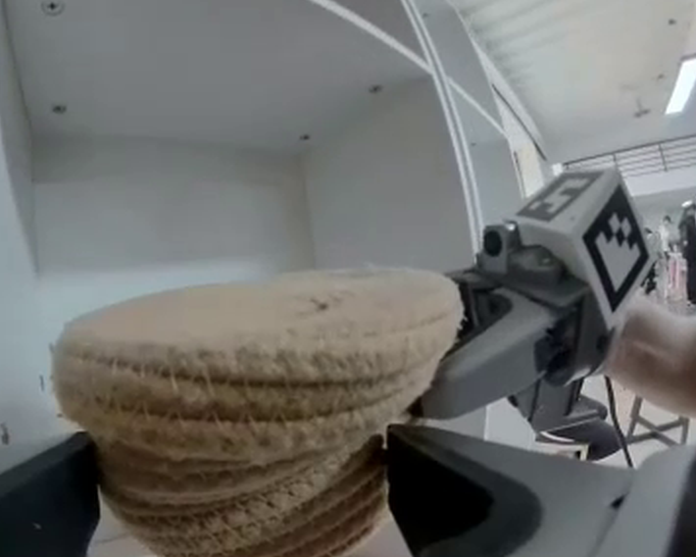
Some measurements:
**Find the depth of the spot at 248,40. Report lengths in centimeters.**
Approx. 20.2 cm.

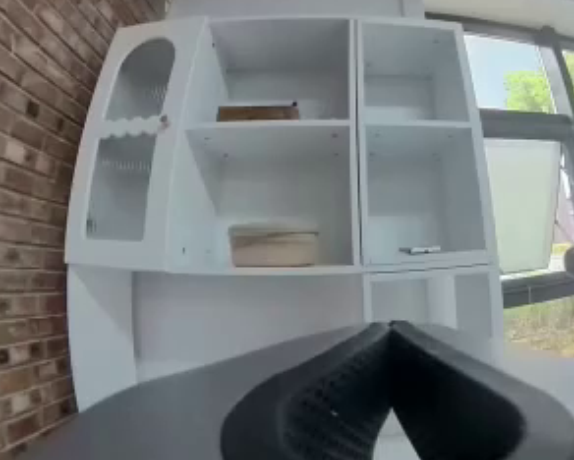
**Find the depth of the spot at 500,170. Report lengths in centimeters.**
Approx. 109.6 cm.

